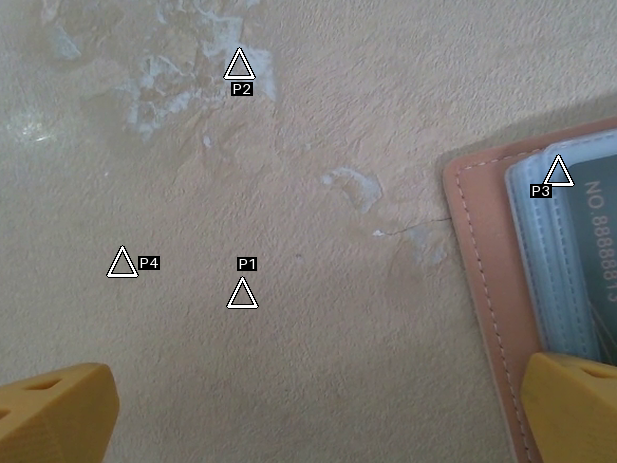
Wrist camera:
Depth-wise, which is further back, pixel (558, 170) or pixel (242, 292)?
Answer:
Pixel (242, 292).
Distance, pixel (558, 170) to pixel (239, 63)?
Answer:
Around 81 mm, point to point.
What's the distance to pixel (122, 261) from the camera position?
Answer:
Roughly 111 mm from the viewpoint.
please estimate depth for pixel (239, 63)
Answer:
About 109 mm.
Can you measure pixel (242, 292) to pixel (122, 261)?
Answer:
My estimate is 34 mm.
